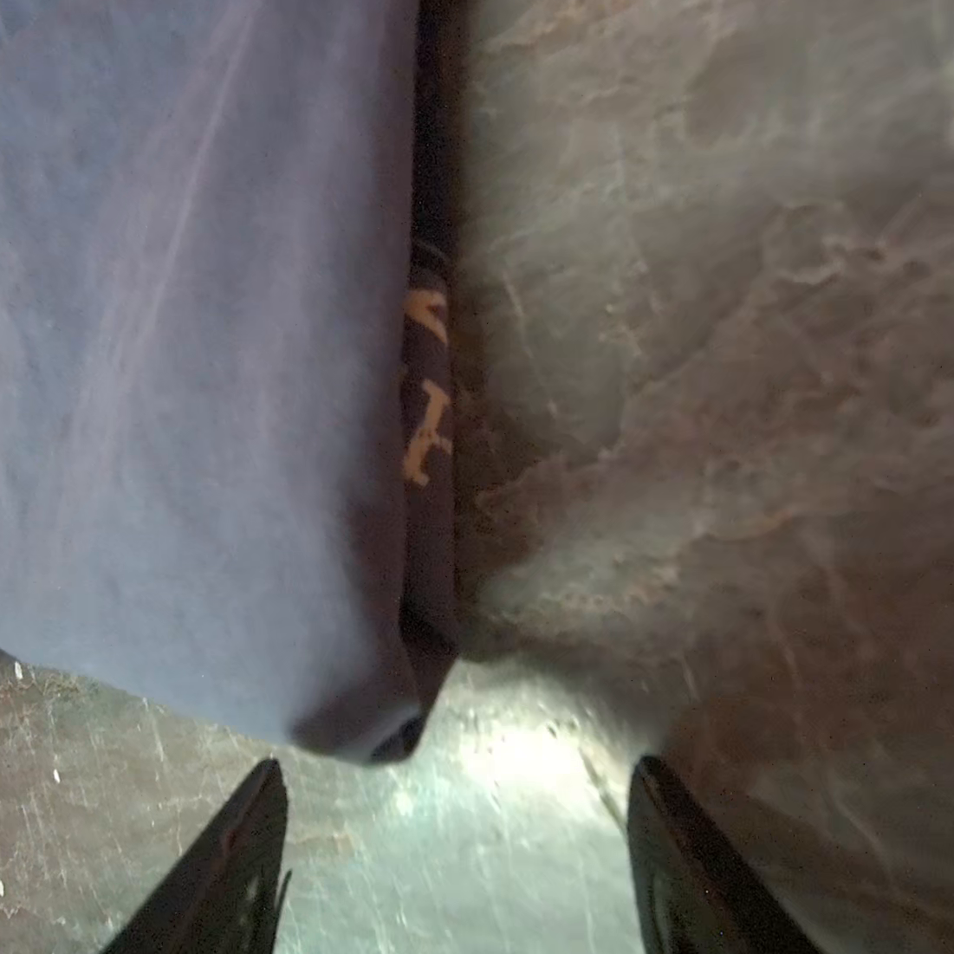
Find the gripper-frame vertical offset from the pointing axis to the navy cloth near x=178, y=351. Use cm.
Up: 5.5 centimetres
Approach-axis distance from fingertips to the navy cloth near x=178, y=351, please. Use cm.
4.7 centimetres
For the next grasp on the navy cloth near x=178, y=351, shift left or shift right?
Left
